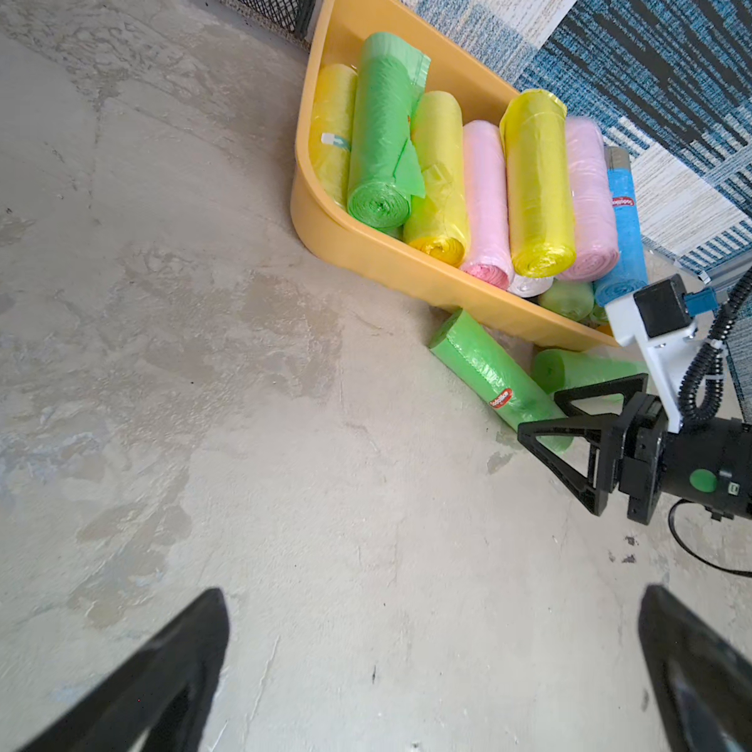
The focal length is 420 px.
Operator: What move in the plane perpendicular to the gripper's axis makes the tool tip face the yellow roll at column 533, row 121 head-on? In centimeters, please.
Robot: 7.6 centimeters to the right; 9.9 centimeters up
Operator: TCP to the pink roll at column 596, row 239, side/vertical/depth components? In centimeters, please.
Robot: 12.5 centimeters to the right; 2.2 centimeters up; 27.3 centimeters forward
Operator: Is the blue roll at column 625, row 277 less than 60 centimeters away from the gripper tips or not?
Robot: Yes
